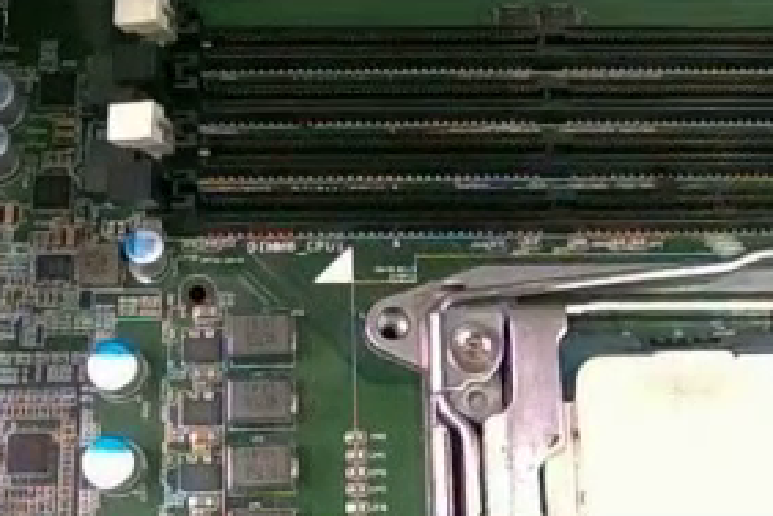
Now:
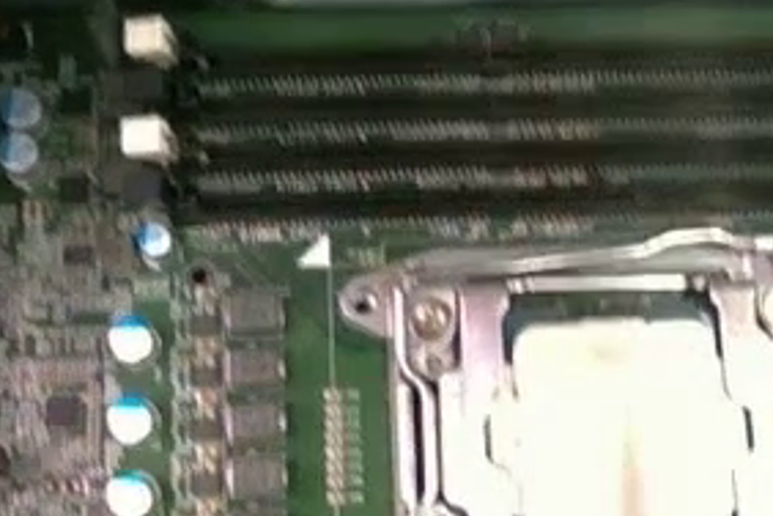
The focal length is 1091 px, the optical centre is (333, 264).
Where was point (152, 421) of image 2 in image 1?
[136, 465]
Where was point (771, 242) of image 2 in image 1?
out of view
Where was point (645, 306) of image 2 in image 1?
[730, 333]
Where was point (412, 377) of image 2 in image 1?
[451, 416]
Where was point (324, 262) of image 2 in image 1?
[346, 278]
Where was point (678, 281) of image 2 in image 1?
[768, 305]
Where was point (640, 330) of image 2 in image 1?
[725, 363]
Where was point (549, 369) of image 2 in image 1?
[617, 407]
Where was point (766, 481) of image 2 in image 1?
out of view
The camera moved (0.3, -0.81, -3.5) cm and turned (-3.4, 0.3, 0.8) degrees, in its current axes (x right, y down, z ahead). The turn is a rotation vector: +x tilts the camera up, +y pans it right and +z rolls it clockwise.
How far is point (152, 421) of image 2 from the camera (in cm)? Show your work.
In image 1: (136, 465)
Lens distortion: small
With the camera's turn undone = (136, 465) rotated by (3.4, -0.3, -0.8) degrees = (134, 402)
Shift in y = 402 - 421 = -19 px
Pixels from centre = 402 - 264 = 138 px
Depth = (focal length × move down - pixels from centre × move ahead) / shift = (1091 × (-0.81) - 138 × (-3.5)) / (-19) = (-883.71 - (-483)) / (-19) = -400.71 / (-19) = 21.1 cm
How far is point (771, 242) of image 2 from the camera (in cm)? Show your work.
In image 1: out of view, so can't triangulate
Depth by eye ≈ 21.8 cm
